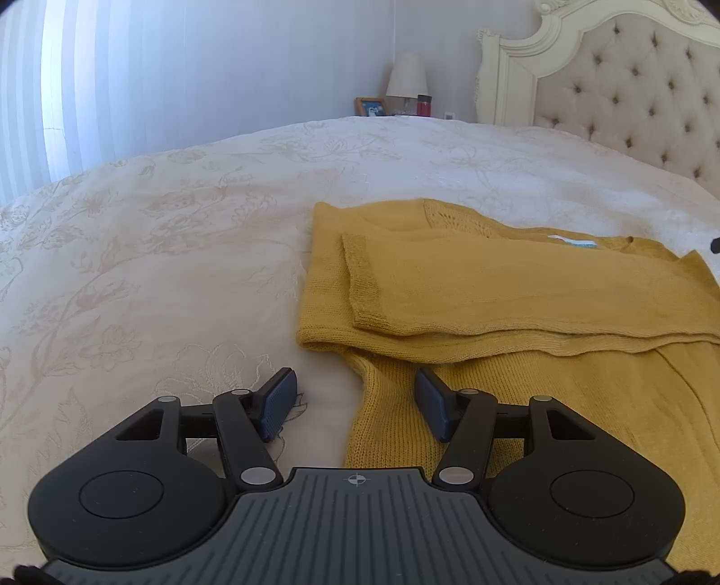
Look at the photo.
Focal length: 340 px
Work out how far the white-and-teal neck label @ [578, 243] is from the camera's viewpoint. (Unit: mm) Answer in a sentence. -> The z-distance from the camera to the white-and-teal neck label @ [578, 243] is 259 millimetres.
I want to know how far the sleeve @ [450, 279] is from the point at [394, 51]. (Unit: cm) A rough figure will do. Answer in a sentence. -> Between the sleeve @ [450, 279] and the point at [394, 51], the distance is 186 centimetres.
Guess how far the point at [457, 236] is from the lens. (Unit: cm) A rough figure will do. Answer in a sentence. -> The distance between the lens and the point at [457, 236] is 24 centimetres.
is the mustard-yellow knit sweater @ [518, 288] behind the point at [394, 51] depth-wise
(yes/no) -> no
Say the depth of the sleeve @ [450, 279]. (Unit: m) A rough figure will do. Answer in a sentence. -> The range from the camera to the sleeve @ [450, 279] is 0.19 metres.
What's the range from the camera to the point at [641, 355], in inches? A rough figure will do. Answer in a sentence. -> From where the picture was taken, the point at [641, 355] is about 6 inches away.
